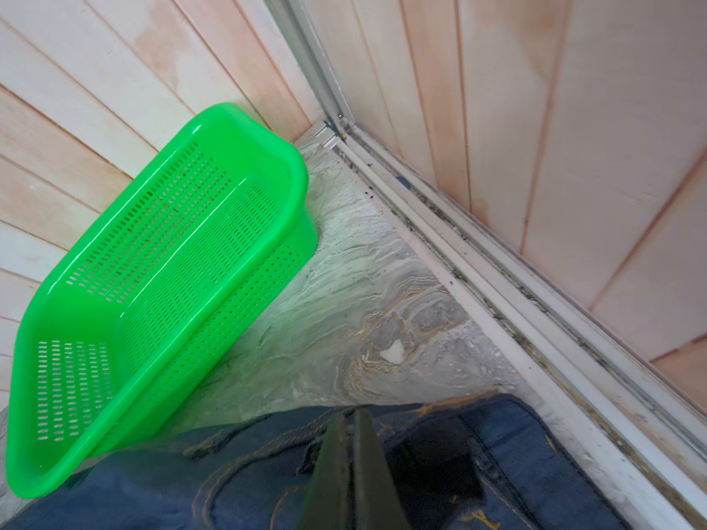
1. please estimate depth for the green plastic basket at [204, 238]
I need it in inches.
17.0
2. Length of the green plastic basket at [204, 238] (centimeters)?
37.0
